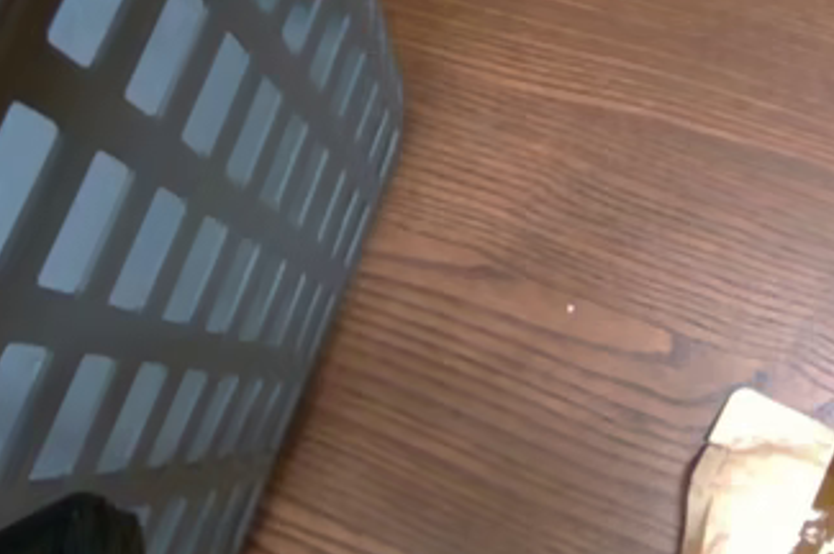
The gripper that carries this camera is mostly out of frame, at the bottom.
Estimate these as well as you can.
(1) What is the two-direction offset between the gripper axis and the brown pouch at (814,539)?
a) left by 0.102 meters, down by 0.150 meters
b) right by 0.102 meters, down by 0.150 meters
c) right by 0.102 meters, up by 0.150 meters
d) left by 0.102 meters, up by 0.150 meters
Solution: b) right by 0.102 meters, down by 0.150 meters
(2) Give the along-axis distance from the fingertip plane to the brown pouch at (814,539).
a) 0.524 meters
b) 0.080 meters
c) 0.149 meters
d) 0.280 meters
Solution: c) 0.149 meters
